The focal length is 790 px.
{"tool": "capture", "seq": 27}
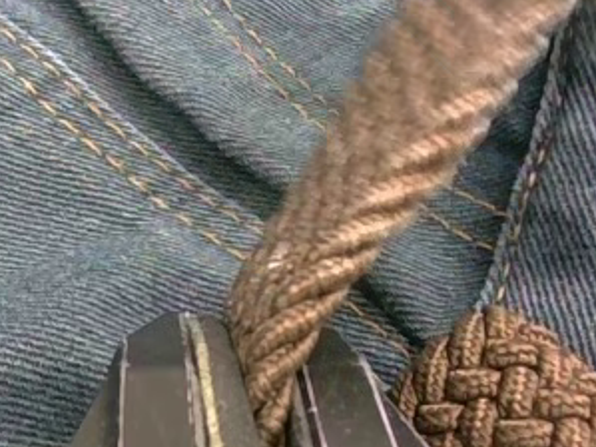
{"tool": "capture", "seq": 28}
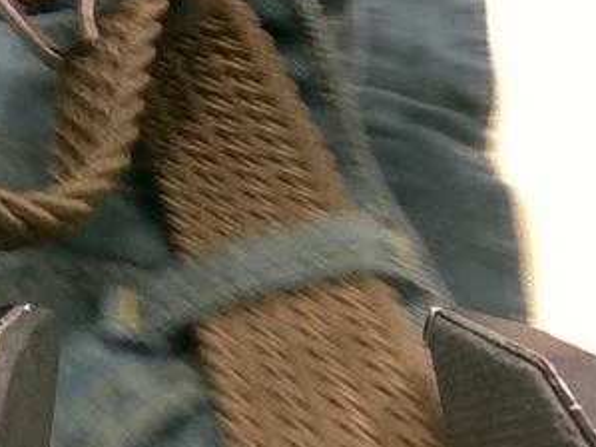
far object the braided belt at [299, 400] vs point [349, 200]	Point [349, 200]
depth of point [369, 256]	12.2 centimetres
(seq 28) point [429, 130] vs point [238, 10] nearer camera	Point [238, 10]
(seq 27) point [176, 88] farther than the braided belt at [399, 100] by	4.8 centimetres
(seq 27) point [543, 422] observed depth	8.5 centimetres
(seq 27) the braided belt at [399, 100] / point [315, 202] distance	1.2 centimetres
